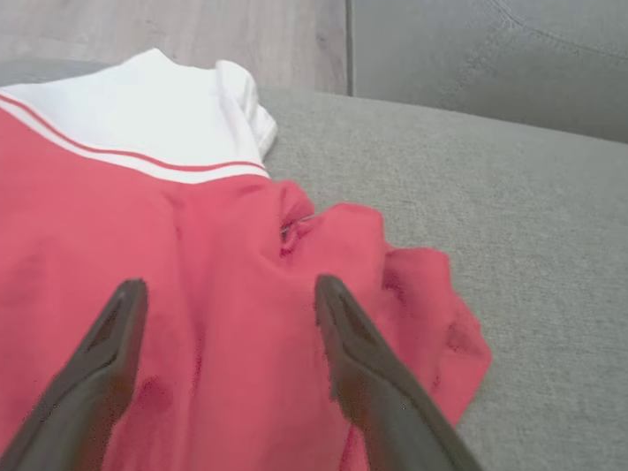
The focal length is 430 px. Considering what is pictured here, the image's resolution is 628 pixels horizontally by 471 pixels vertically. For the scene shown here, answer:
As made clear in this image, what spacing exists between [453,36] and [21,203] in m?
0.430

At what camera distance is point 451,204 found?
8.83 inches

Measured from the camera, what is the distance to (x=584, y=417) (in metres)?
0.177

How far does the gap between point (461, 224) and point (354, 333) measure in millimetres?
145

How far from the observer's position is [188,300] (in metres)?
0.121

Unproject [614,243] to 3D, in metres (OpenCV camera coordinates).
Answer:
(0.143, 0.004, 0.234)

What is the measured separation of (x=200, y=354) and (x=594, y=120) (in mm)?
475

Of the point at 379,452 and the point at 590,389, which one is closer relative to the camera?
the point at 379,452

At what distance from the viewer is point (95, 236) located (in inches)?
5.02

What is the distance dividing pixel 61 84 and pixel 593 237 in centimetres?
27.9

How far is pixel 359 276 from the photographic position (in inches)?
5.12

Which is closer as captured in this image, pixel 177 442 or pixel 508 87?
pixel 177 442

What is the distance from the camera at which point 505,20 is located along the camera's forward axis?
16.78 inches

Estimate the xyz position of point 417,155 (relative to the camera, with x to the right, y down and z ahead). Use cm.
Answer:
(5.3, -4.2, 24.3)

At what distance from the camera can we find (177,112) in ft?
0.688

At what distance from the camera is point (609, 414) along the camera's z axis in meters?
0.181

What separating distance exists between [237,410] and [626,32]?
0.497 m

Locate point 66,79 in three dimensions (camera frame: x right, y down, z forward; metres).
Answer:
(-0.135, -0.087, 0.219)

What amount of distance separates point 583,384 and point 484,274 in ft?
0.181

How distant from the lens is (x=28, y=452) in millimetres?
53

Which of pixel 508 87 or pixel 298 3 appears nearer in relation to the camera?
pixel 508 87

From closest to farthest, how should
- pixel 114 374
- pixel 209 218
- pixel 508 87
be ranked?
1. pixel 114 374
2. pixel 209 218
3. pixel 508 87

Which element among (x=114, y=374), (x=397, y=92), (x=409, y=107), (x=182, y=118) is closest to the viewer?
(x=114, y=374)
